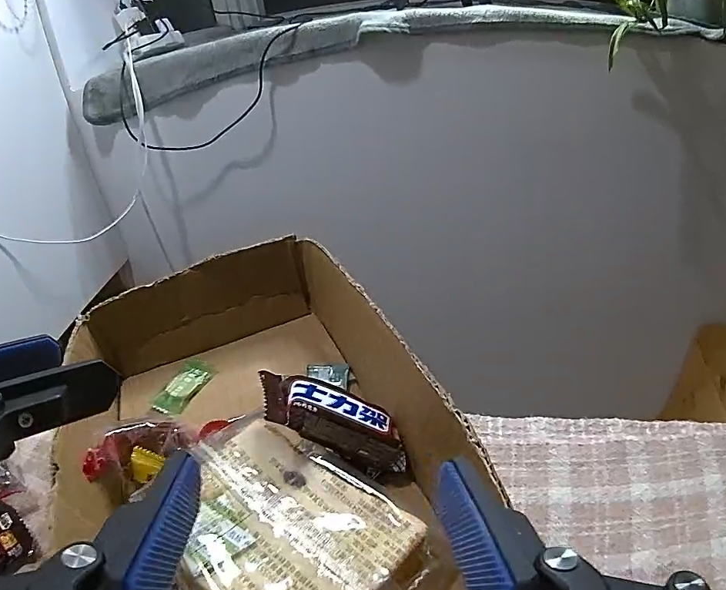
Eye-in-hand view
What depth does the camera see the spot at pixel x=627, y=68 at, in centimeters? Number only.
45.6
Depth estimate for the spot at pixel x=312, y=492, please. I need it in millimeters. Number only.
181
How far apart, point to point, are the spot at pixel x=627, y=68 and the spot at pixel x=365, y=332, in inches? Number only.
18.8
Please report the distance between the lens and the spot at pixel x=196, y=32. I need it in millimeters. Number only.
1048
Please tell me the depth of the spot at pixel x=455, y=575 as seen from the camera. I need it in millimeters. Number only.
175
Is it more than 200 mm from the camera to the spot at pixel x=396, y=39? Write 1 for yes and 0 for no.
1
